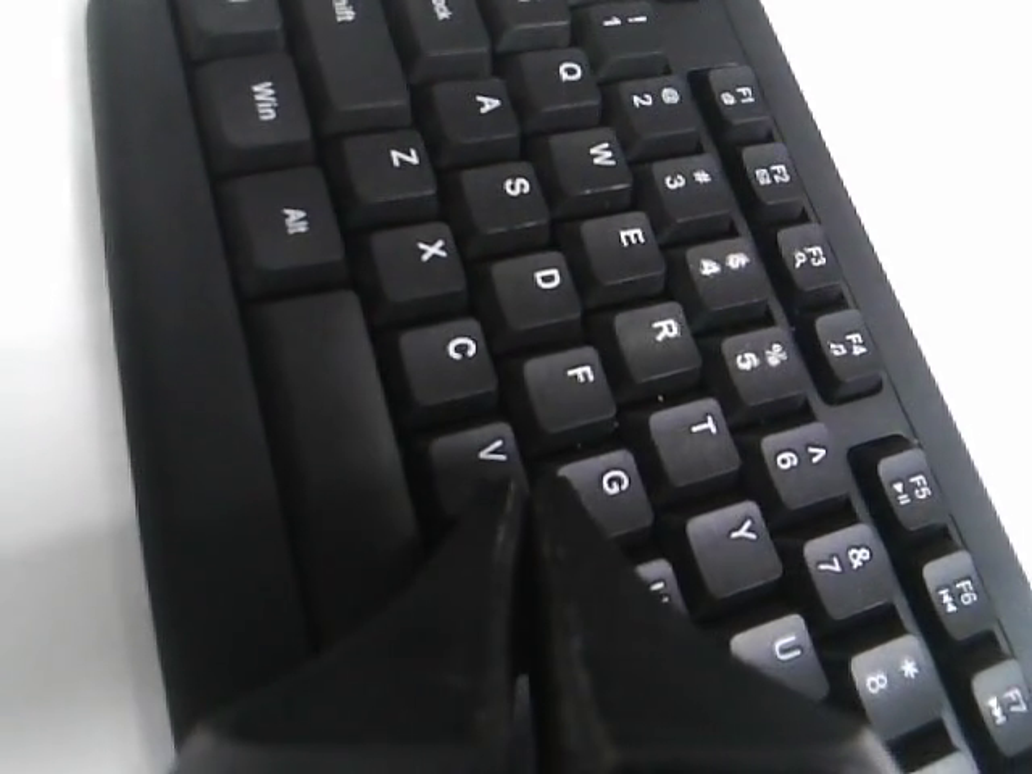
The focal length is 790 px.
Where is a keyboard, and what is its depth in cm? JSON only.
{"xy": [439, 249], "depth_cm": 14.1}
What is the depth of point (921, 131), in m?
0.21
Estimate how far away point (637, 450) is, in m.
0.14
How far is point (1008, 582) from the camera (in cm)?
14.8
